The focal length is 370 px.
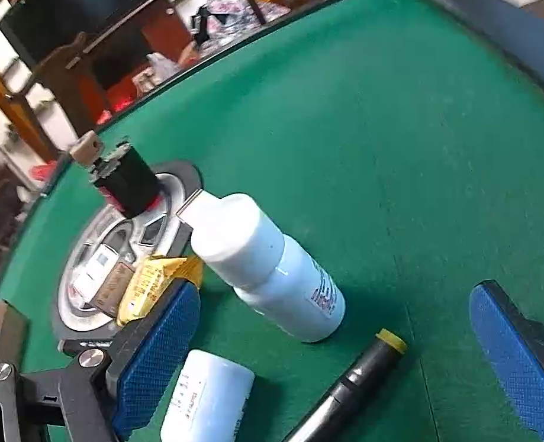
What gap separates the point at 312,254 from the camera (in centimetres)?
22.2

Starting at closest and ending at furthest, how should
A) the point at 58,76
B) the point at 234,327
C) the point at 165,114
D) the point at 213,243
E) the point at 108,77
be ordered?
the point at 213,243 < the point at 234,327 < the point at 165,114 < the point at 58,76 < the point at 108,77

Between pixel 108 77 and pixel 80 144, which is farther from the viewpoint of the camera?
pixel 108 77

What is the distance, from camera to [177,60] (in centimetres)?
219.7

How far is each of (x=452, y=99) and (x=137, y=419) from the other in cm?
27.5

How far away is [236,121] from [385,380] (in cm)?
33.0

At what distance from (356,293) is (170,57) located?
2.411 m

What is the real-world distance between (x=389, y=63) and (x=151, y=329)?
1.075 ft

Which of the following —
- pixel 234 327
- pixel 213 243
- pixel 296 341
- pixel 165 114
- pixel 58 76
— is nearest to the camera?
pixel 213 243

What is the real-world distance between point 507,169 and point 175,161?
0.346 metres

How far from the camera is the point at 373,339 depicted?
0.151 m

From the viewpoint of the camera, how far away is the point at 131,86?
7.667ft

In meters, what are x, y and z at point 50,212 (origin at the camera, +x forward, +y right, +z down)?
(0.601, -0.425, -0.004)

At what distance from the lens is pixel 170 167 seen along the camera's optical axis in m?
0.411

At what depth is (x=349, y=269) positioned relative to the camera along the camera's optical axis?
20.1 cm

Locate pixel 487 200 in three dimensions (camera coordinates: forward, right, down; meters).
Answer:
(0.176, 0.118, -0.009)

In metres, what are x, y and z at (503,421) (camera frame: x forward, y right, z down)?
(0.109, 0.088, 0.086)

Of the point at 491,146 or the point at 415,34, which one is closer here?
the point at 491,146

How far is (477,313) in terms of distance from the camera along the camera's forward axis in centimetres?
9.9

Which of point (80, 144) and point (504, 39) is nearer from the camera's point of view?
point (504, 39)

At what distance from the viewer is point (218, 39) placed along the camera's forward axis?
5.740 ft

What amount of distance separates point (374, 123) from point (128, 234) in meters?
0.268

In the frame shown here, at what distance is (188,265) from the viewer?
0.239 meters
